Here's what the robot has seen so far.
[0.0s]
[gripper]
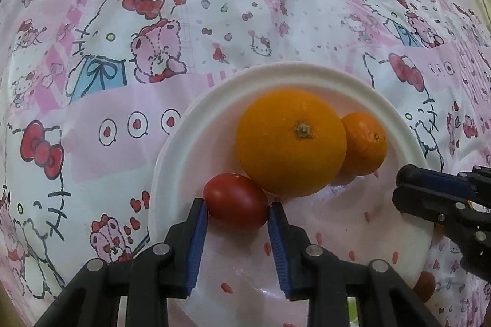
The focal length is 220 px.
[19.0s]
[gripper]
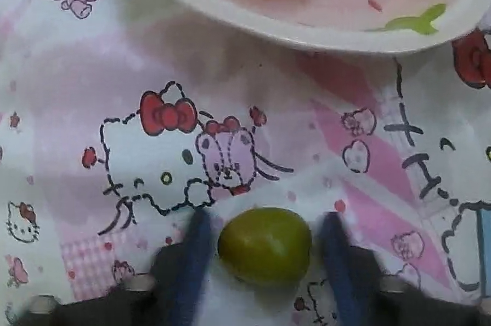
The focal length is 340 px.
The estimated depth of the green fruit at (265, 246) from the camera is 10.5 cm.
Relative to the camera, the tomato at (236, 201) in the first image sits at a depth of 11.3 cm.
